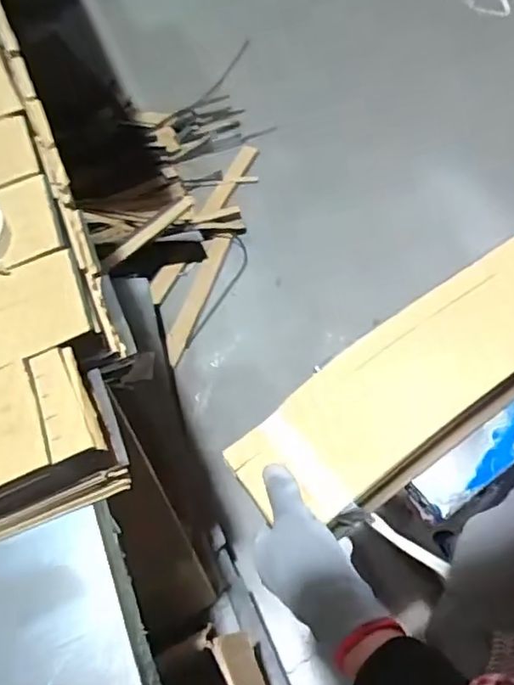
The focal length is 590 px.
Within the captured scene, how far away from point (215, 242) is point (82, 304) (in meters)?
1.105

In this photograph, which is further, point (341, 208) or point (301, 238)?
point (341, 208)

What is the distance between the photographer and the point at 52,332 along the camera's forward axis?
0.511 m

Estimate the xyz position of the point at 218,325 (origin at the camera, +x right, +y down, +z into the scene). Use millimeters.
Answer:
(-93, -42, 1522)

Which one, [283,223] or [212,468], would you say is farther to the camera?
[283,223]

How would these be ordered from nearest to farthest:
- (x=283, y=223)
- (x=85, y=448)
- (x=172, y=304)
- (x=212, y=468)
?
(x=85, y=448) < (x=212, y=468) < (x=172, y=304) < (x=283, y=223)

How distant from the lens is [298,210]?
1.826 m

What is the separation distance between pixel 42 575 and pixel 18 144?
1.345 ft

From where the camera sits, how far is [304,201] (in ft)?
6.173

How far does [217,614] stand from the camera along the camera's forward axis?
40.77 inches

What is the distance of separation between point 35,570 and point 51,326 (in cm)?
19.7

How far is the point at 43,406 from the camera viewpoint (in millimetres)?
472

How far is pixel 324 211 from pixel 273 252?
0.405 meters

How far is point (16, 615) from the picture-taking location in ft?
1.509

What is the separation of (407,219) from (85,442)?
194.2cm

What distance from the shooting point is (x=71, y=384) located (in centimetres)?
48.7

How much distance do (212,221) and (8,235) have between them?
1094 mm

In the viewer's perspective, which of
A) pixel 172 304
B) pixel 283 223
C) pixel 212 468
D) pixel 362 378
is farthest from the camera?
pixel 283 223

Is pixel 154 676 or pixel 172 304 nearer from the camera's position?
pixel 154 676

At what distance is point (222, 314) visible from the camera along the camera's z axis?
1.539 m

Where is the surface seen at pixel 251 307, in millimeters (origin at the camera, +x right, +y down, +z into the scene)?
(-9, -91, 1578)

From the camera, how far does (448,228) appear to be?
2245 millimetres

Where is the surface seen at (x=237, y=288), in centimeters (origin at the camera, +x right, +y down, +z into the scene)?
(-4.7, -14.4, 158.5)
